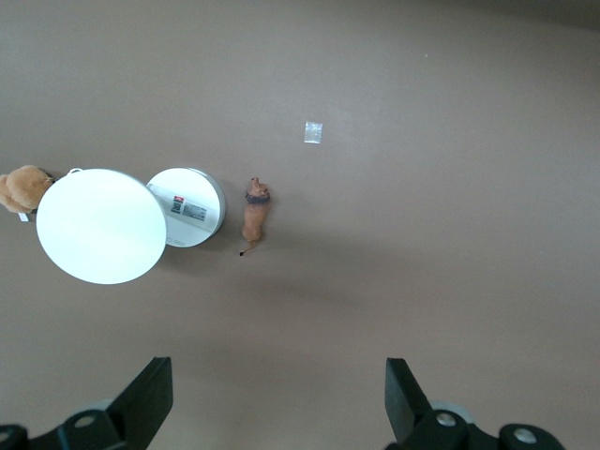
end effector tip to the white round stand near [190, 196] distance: 414 millimetres
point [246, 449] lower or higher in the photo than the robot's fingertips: lower
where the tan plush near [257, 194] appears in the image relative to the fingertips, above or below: above
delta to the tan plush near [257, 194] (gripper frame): left by 51 millimetres, up by 80 millimetres, forward by 330 millimetres
